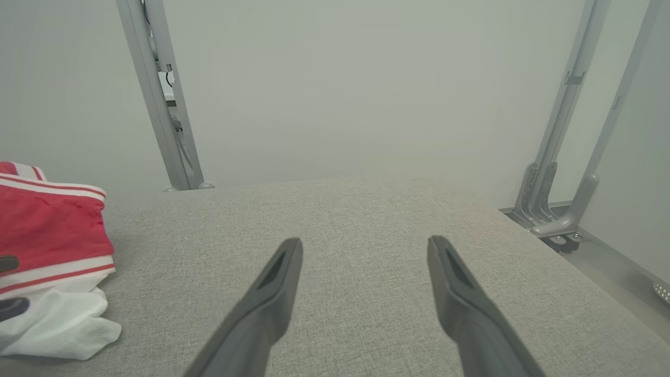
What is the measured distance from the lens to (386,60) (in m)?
0.72

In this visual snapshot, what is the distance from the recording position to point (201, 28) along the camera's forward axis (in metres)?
0.65

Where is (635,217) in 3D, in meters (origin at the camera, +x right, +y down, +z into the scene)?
(0.715, 0.064, 0.662)

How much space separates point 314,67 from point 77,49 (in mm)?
439

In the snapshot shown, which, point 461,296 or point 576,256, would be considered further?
point 576,256

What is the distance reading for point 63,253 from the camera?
9.60 inches

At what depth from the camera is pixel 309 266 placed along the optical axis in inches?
11.08

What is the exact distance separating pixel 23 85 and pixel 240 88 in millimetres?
390

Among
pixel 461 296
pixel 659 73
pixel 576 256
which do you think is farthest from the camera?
pixel 576 256

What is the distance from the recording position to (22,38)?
23.26 inches

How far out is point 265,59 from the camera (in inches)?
26.93

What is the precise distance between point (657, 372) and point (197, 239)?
1.305 feet

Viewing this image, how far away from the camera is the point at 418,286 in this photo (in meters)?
0.26

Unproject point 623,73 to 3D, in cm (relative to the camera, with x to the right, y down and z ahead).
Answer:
(69.4, -28.1, 70.0)

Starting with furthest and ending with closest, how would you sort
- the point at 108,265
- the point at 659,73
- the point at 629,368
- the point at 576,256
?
1. the point at 576,256
2. the point at 659,73
3. the point at 108,265
4. the point at 629,368

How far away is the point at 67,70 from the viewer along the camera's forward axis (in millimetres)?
625

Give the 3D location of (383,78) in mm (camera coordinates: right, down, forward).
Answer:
(114, -254, 738)

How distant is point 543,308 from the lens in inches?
9.21

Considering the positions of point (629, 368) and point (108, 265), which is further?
point (108, 265)

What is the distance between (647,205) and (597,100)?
307 millimetres

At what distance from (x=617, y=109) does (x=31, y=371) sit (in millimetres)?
1069

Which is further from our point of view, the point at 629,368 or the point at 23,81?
the point at 23,81

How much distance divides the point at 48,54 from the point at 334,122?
55.0cm
